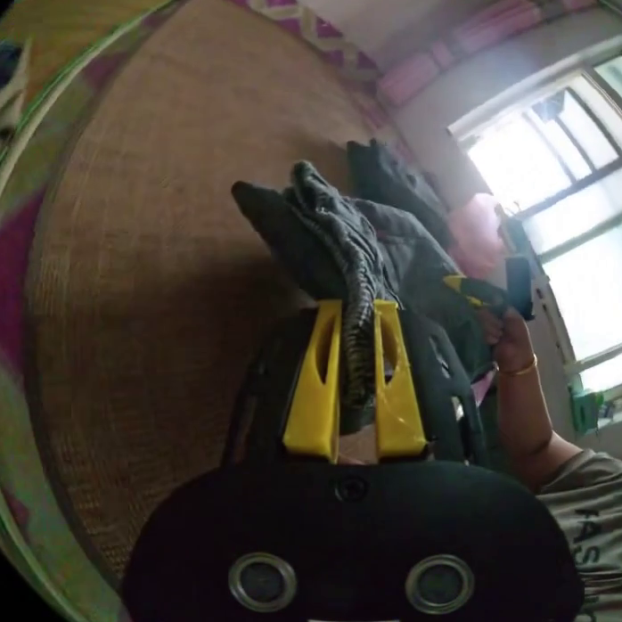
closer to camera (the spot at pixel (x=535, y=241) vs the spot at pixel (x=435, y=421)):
the spot at pixel (x=435, y=421)
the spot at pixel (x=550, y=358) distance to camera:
1034 millimetres
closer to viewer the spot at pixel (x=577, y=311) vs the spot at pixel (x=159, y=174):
the spot at pixel (x=159, y=174)
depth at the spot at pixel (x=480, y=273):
1026 millimetres
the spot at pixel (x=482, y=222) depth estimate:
926 millimetres
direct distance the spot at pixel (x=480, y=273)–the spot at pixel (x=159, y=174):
1275 millimetres
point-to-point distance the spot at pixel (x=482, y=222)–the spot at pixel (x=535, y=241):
609 millimetres
